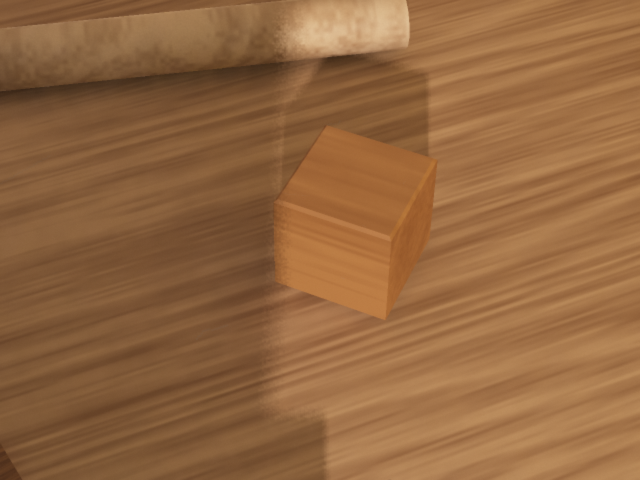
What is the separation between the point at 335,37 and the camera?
21.06 inches

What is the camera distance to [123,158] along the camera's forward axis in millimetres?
509

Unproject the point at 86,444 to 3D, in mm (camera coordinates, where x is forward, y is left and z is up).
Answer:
(419, 75, -66)

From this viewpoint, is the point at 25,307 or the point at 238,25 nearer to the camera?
the point at 25,307

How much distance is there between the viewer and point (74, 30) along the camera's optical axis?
0.523m

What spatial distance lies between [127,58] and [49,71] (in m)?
0.031

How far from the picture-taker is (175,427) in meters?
0.424

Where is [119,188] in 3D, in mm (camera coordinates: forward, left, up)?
(498, 76, 20)

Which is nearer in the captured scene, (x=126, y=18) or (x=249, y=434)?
(x=249, y=434)

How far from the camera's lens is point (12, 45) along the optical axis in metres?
0.518

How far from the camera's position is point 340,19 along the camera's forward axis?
53.3 cm

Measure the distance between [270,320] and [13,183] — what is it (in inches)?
4.73

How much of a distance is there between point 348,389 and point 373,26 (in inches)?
6.72

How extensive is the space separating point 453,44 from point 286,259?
15.5 centimetres

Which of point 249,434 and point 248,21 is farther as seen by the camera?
point 248,21

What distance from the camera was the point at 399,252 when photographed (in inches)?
17.35

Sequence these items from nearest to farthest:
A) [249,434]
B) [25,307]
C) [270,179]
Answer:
[249,434] → [25,307] → [270,179]

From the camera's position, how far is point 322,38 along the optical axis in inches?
21.03

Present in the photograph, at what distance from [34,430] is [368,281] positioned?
120 mm

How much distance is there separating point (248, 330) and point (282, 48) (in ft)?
0.450

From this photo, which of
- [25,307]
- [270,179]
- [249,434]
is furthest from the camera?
[270,179]

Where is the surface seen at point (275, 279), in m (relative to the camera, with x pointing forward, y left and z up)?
(0.464, 0.016, -0.014)

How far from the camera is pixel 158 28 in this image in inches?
20.68
